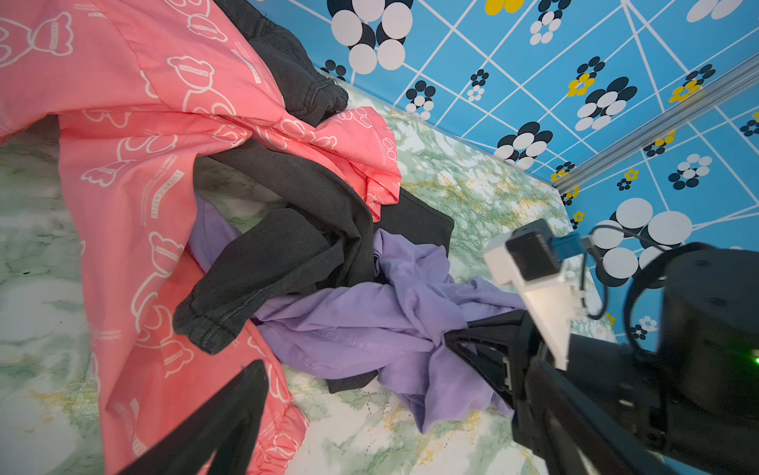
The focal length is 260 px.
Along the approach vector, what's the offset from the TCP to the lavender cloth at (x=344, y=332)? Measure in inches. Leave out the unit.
4.9

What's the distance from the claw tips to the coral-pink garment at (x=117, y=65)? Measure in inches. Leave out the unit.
11.2

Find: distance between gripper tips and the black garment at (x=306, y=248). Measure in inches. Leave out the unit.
6.7

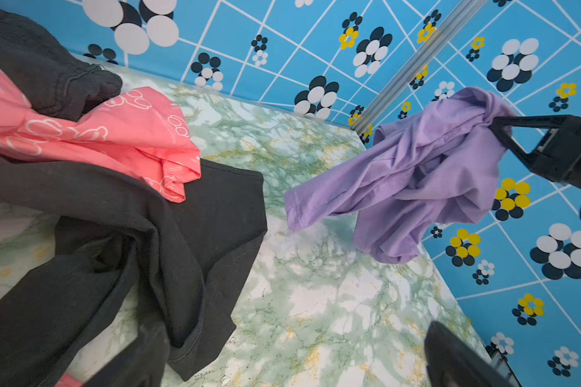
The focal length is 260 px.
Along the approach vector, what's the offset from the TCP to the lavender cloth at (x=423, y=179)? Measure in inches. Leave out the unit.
10.1

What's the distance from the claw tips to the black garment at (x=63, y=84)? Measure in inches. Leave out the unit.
13.3

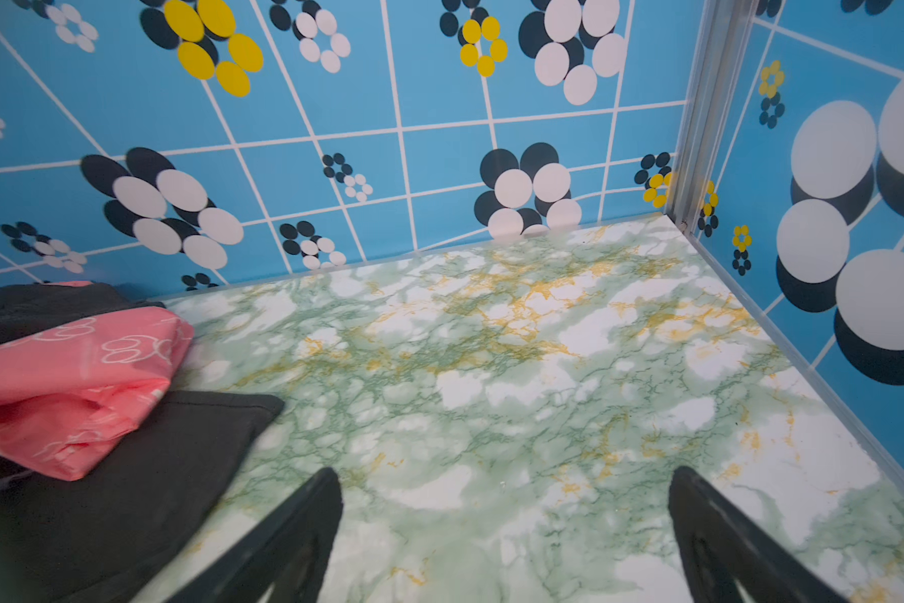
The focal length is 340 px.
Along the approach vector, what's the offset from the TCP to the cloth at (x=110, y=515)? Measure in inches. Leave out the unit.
4.5

